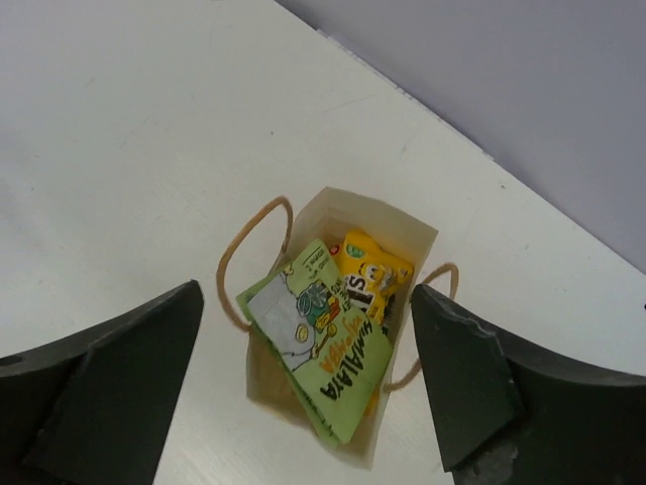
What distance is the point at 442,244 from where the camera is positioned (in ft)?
1.552

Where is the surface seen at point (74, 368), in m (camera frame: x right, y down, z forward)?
(-0.047, 0.022, 0.074)

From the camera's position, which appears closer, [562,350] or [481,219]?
[562,350]

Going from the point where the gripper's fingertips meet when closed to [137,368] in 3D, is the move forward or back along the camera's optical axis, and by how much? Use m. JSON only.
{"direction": "back", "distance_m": 0.052}

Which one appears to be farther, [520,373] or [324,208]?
[324,208]

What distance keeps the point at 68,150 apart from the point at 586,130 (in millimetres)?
614

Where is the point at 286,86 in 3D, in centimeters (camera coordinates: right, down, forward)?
(-5.2, -22.5, 54.7)

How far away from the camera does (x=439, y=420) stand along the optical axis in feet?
0.382

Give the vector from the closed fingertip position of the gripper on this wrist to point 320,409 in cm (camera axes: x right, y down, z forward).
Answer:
(0.5, 7.6, 7.8)

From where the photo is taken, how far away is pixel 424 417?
0.412 meters

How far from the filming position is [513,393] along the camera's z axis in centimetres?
7.2

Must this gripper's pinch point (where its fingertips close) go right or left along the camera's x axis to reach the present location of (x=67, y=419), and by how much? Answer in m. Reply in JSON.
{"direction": "left", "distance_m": 0.040}

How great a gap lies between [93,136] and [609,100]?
0.591 meters

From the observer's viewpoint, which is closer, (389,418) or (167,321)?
(167,321)

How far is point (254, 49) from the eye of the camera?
568 millimetres

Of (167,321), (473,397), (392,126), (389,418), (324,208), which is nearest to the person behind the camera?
(473,397)

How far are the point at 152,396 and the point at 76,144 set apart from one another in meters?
0.528

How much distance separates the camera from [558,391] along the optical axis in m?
0.058

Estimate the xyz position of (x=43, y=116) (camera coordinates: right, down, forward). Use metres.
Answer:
(-0.381, -0.179, 0.532)

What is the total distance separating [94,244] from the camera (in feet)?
1.553

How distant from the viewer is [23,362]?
0.243 feet

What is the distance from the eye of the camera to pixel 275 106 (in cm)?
53.6

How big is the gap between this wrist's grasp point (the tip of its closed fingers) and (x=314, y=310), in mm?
106

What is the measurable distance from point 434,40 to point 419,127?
0.108m

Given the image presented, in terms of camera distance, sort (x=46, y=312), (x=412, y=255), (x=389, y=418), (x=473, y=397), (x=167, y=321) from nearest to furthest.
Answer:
(x=473, y=397), (x=167, y=321), (x=412, y=255), (x=389, y=418), (x=46, y=312)

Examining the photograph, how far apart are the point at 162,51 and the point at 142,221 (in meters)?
0.268

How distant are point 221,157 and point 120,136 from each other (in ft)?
0.464
